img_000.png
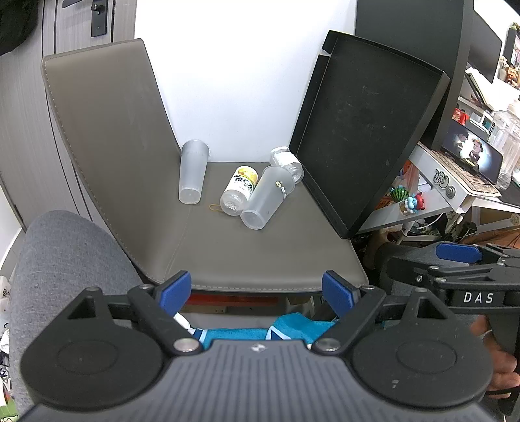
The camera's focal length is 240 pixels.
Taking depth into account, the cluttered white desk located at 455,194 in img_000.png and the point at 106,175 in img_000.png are 54.8 cm apart.
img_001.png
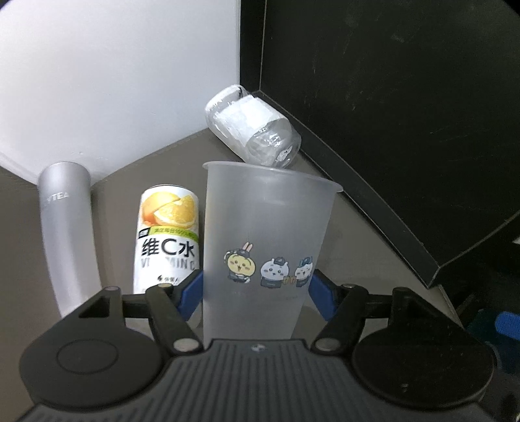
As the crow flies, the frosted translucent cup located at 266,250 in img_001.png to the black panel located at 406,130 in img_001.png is 17.6 cm.
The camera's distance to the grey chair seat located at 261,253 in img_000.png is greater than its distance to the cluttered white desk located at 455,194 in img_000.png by 18.9 cm.
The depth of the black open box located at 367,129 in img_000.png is 46.8 cm.
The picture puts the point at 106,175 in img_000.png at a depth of 31.4 cm.
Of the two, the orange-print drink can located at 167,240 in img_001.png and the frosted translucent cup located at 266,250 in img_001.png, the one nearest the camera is the frosted translucent cup.
